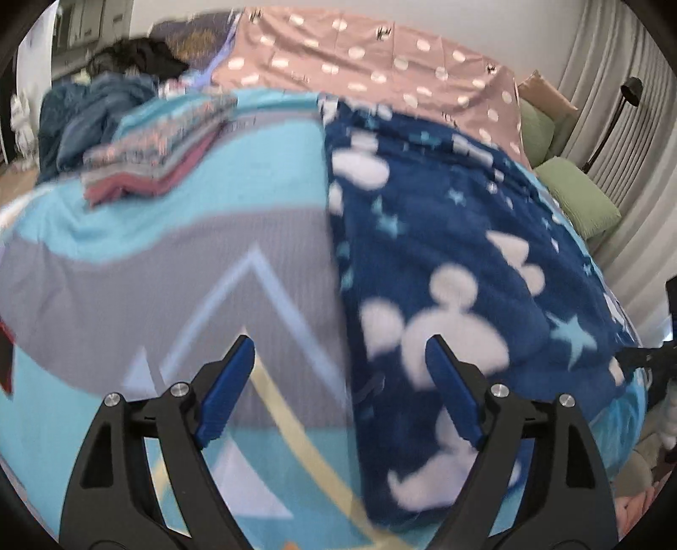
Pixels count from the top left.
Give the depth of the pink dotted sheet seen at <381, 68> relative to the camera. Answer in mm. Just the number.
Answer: 865
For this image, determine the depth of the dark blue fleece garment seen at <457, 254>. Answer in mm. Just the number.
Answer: 155
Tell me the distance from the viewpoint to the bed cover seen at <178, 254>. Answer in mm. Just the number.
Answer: 174
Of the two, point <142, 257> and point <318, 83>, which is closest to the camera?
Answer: point <142, 257>
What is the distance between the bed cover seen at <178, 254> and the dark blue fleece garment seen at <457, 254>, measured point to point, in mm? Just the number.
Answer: 201
